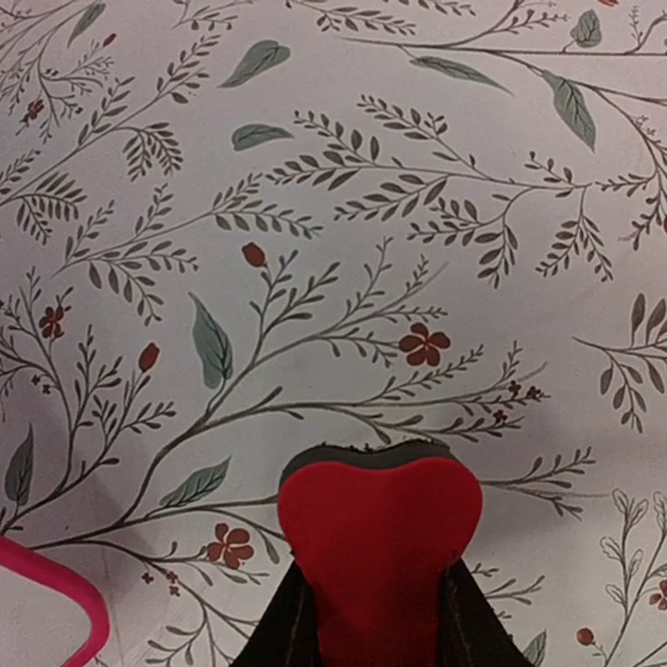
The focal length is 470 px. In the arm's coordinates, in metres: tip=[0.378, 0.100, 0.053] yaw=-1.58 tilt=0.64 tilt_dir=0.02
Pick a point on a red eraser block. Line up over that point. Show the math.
Red eraser block: at (377, 549)
Going straight down, the gripper lands at: (378, 573)
Offset right in the image ≈ 0.001 m
Offset up in the image ≈ 0.010 m
Image right, in the arm's axes = (cos(yaw), sin(yaw)) = (cos(-1.58), sin(-1.58)) = (-0.009, -1.000)
Image up, in the arm's axes = (-sin(yaw), cos(yaw)) = (1.000, -0.009)
Move = offset right * image right + offset up * image up = 0.001 * (-0.009, -1.000) + 0.010 * (1.000, -0.009) = (0.010, -0.001) m
Goal = tip + move = (0.378, 0.100) + (0.010, -0.001) = (0.388, 0.099) m
Distance to move = sqrt(0.010^2 + (-0.001)^2) = 0.010 m
Lined up before moving (within 0.02 m)? 0.010 < 0.02, so yes
